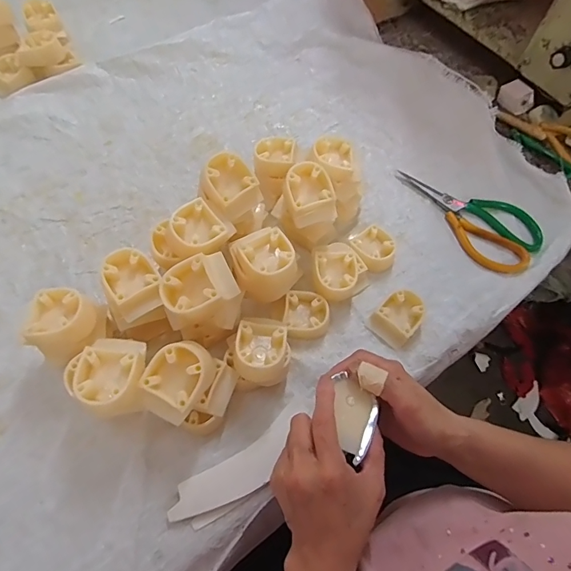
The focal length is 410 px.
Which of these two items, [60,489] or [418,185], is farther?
[418,185]

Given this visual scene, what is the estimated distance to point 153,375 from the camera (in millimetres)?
340

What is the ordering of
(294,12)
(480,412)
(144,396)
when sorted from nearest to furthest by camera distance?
(144,396) < (294,12) < (480,412)

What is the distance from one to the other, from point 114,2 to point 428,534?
863 millimetres

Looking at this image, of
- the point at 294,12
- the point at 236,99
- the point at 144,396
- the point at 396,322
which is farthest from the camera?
the point at 294,12

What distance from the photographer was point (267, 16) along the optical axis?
2.167 ft

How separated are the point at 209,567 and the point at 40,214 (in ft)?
1.37

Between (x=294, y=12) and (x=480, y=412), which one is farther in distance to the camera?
(x=480, y=412)

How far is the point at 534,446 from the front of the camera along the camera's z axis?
34.7cm

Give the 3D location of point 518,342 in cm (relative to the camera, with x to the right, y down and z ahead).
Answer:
(70.8, 17.3, 123.9)

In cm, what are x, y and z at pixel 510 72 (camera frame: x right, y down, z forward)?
(35.2, -33.3, 63.9)

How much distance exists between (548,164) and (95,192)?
610 mm

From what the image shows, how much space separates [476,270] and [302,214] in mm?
232

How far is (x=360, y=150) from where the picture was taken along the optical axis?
1.883ft

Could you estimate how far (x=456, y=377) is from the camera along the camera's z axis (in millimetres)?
1196

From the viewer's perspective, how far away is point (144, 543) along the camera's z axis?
33.8cm

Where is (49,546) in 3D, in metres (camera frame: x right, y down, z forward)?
(-0.194, 0.215, 0.333)

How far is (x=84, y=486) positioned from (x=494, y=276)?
480 millimetres

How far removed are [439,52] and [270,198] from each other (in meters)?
0.46

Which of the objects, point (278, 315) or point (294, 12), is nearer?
point (278, 315)

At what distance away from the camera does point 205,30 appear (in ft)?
2.09

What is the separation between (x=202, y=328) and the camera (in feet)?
1.33

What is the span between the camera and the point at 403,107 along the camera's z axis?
609mm
